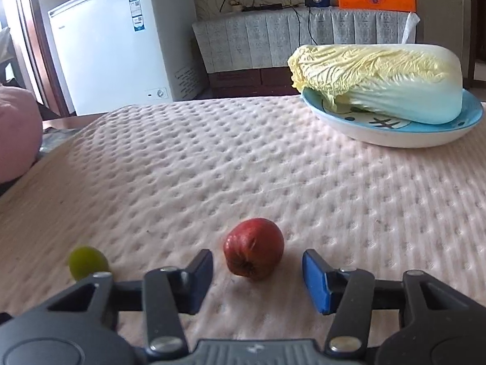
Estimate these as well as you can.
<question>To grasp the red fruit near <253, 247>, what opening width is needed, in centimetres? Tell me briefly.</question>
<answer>For the red fruit near <253, 247>, the width is 3.1cm.</answer>
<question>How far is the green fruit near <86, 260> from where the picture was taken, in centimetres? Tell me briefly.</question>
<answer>The depth of the green fruit near <86, 260> is 16.4cm.</answer>
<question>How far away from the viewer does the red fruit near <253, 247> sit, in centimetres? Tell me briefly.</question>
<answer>In this image, the depth of the red fruit near <253, 247> is roughly 15.6cm.</answer>
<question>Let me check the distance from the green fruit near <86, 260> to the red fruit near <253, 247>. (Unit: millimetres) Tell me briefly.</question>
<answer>distance from the green fruit near <86, 260> to the red fruit near <253, 247> is roughly 105mm</answer>
